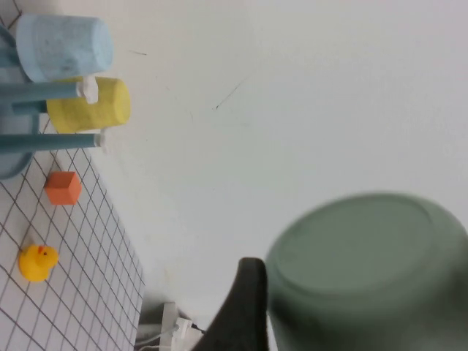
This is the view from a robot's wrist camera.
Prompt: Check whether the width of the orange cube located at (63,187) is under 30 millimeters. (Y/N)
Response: N

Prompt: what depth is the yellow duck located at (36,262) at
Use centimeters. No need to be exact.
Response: 56 centimeters

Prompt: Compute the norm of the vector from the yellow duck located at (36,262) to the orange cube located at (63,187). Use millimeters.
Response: 117 millimeters

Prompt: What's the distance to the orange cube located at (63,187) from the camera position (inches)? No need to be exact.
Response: 25 inches

